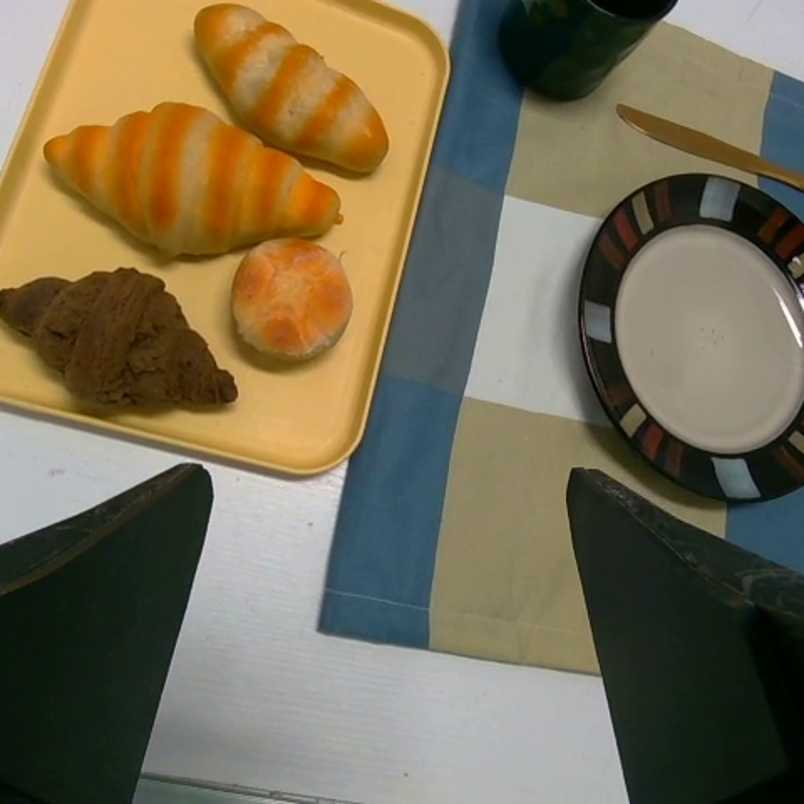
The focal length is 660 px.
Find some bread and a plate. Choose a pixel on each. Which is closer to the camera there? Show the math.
Bread: at (181, 176), depth: about 33.0 cm
Plate: at (717, 330), depth: about 45.0 cm
Depths: 33.0 < 45.0
Answer: bread
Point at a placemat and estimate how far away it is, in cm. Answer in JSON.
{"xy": [449, 560], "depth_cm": 38.0}
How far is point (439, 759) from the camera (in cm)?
36.5
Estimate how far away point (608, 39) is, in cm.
39.7
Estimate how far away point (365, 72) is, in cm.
42.0
